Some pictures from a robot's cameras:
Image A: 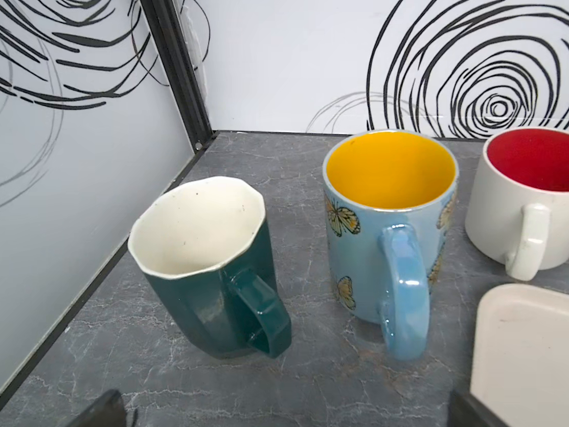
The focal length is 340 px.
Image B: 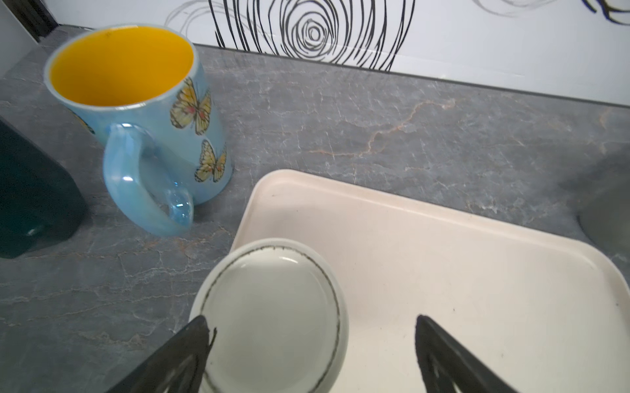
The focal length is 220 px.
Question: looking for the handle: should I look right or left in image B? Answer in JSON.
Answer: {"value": "left"}

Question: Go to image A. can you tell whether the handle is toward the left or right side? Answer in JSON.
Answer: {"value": "right"}

